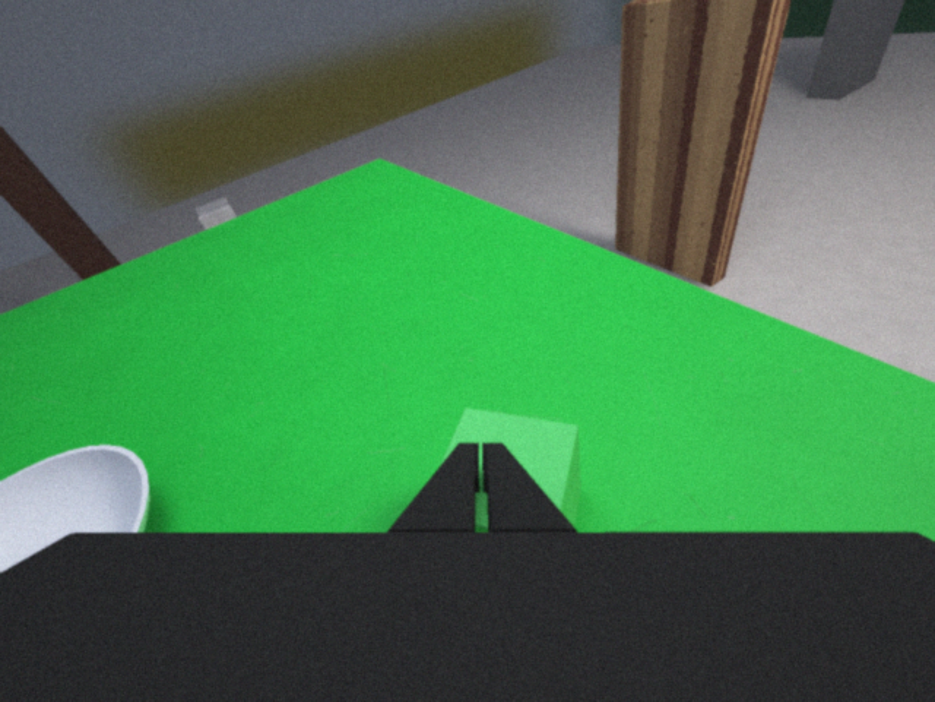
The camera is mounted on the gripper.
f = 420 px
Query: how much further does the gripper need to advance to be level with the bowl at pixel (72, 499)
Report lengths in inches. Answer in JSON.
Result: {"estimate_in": 3.3}
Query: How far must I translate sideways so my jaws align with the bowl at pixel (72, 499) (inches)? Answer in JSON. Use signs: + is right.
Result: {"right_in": -10.1}
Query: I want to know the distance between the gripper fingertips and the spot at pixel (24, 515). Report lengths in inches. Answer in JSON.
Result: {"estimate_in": 11.9}
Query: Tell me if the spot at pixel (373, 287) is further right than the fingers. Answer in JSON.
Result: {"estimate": false}
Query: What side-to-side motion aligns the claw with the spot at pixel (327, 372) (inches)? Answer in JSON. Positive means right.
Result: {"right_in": -4.6}
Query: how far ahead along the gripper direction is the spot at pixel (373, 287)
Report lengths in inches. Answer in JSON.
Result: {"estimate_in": 9.6}
